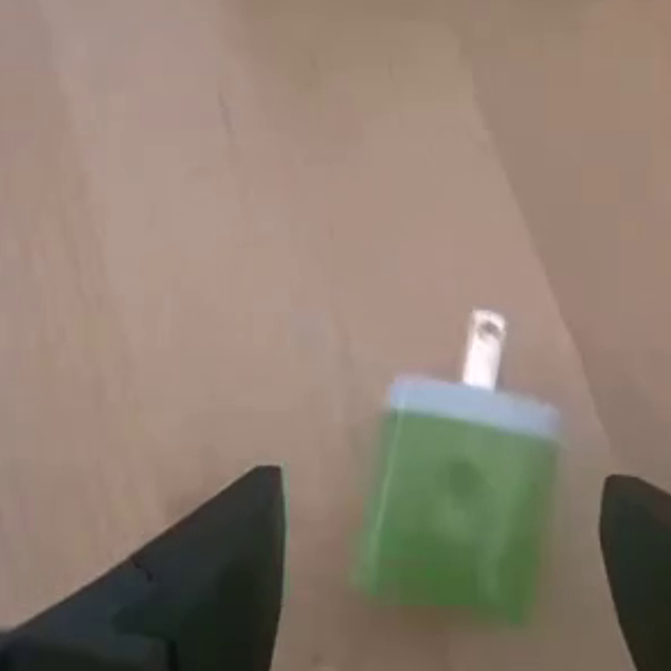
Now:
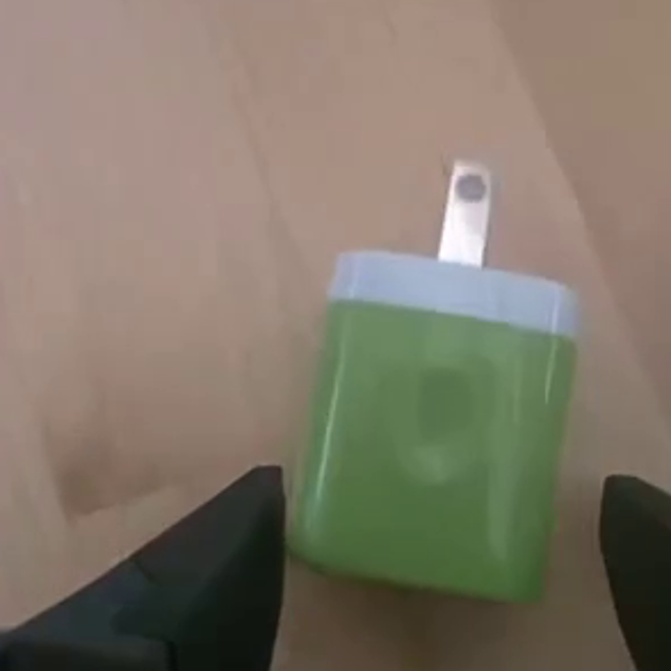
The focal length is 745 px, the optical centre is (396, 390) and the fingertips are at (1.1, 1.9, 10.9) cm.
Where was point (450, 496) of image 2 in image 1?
[467, 551]
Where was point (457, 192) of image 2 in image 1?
[477, 335]
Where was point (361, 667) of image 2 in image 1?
out of view
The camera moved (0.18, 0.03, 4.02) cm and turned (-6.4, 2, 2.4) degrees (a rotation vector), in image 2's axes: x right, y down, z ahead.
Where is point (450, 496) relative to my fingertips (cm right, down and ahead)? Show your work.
In image 1: (467, 551)
Lens distortion: small
Without the rotation = (467, 551) rotated by (6.4, -2, -2.4) degrees = (445, 463)
Shift in y = 463 - 496 = -33 px
Pixels from centre = 463 - 390 = 73 px
Depth = (focal length * move down - pixels from centre * move ahead) / shift = (745 * 0.03 - 73 * 4.02) / (-33) = (22.35 - 293.46) / (-33) = -271.11 / (-33) = 8.2 cm
Right of the camera = (x - centre x) * depth / focal length = (450 - 396) * 8.2 / 745 = 0.6 cm
Down from the camera = (y - centre y) * depth / focal length = (496 - 390) * 8.2 / 745 = 1.2 cm
From the fingertips = (right, down, depth) - fingertips = (0.6, 1.2, 8.2) - (1.1, 1.9, 10.9) = (-0.5, -0.7, -2.7) cm
Between the fingers? maybe
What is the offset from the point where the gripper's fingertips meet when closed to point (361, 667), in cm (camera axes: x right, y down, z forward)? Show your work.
In image 1: out of view, so can't triangulate
Estimated depth: about 10.8 cm
Right of the camera = (x - centre x) * depth / focal length = (361 - 396) * 10.8 / 745 = -0.5 cm
Down from the camera = (y - centre y) * depth / focal length = (667 - 390) * 10.8 / 745 = 4.0 cm
From the fingertips = (right, down, depth) - fingertips = (-0.5, 4.0, 10.8) - (1.1, 1.9, 10.9) = (-1.6, 2.1, -0.1) cm
Between the fingers? no
